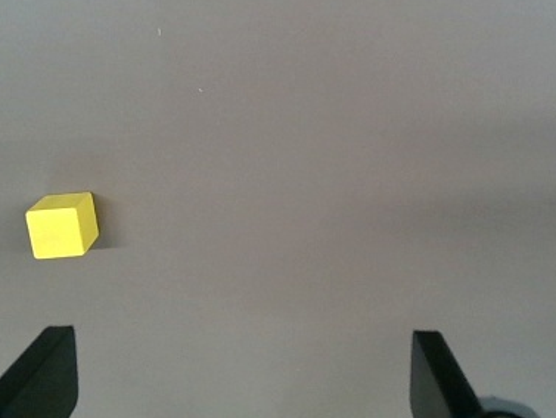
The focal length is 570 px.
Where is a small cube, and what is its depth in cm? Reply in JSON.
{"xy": [64, 228], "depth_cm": 53.0}
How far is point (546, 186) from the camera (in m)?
0.584
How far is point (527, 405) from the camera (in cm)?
64.0
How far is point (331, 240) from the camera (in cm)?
59.5
